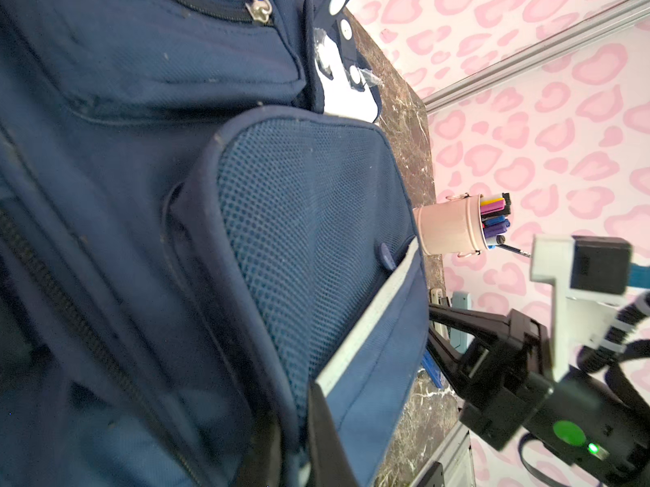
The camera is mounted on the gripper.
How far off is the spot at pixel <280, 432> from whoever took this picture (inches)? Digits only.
2.8
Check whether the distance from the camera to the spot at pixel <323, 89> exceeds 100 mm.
yes
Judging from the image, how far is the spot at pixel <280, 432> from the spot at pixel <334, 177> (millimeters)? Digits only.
109
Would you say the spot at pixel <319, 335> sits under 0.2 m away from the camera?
yes
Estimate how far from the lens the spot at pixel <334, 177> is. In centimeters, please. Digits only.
14.4
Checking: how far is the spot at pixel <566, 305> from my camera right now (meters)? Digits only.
0.203
